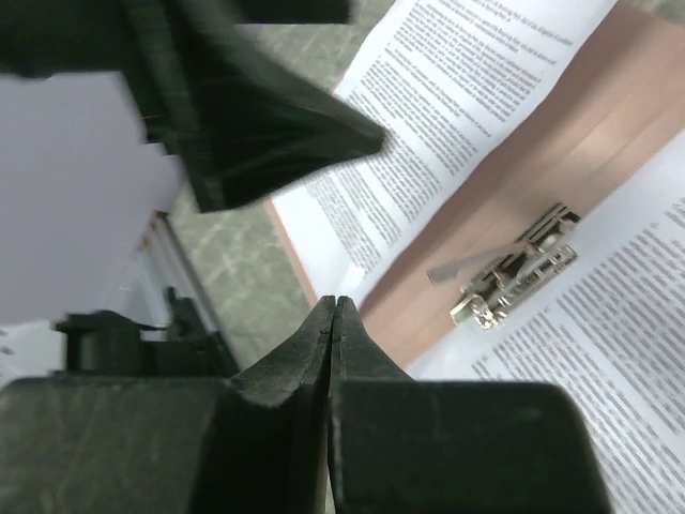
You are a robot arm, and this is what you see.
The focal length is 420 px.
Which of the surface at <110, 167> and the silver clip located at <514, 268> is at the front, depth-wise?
the silver clip located at <514, 268>
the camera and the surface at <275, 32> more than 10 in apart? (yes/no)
yes
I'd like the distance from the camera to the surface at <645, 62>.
23.2 cm
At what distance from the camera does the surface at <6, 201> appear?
54.0 cm
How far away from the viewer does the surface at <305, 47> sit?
47.3 cm
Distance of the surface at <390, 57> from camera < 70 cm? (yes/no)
yes
